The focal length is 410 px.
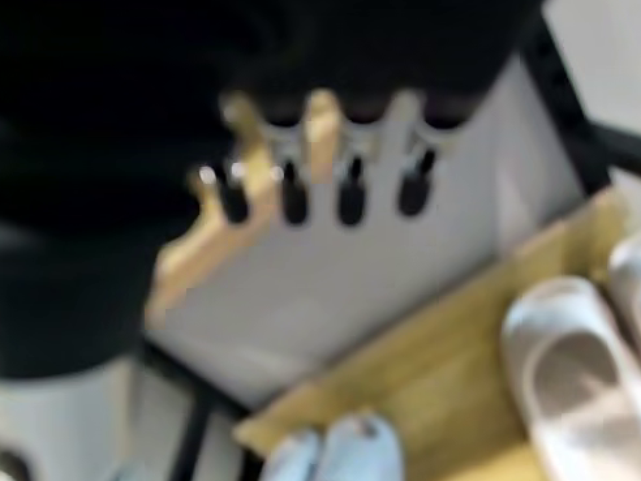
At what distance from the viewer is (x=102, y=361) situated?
0.089m

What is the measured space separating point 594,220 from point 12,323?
514 mm

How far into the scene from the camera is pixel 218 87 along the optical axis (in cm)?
6.9

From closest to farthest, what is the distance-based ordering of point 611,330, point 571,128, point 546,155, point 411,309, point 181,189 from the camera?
1. point 181,189
2. point 611,330
3. point 571,128
4. point 546,155
5. point 411,309

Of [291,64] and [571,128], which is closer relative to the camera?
[291,64]

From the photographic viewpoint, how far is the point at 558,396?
349 mm

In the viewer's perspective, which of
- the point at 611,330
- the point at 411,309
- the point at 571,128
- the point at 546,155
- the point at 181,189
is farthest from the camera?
the point at 411,309

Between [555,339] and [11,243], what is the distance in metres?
0.398

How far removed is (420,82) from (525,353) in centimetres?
36.2

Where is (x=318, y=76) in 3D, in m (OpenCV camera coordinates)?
(0.000, -0.032, 0.084)

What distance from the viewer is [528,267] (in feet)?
1.567

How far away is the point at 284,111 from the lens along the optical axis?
115mm

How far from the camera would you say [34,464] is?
0.368 ft

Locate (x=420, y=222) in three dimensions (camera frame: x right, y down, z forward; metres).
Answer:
(0.126, -0.022, 0.516)

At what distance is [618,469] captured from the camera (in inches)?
11.44

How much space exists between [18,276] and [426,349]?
521 mm

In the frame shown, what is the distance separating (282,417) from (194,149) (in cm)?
58.4

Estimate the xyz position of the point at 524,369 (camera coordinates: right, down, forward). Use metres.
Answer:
(0.190, 0.120, 0.366)

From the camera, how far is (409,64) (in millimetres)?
85

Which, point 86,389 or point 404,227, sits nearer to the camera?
point 86,389

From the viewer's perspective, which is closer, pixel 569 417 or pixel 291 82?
pixel 291 82

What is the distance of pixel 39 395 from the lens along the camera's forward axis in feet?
0.302

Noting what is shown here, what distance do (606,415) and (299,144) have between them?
1.123 ft
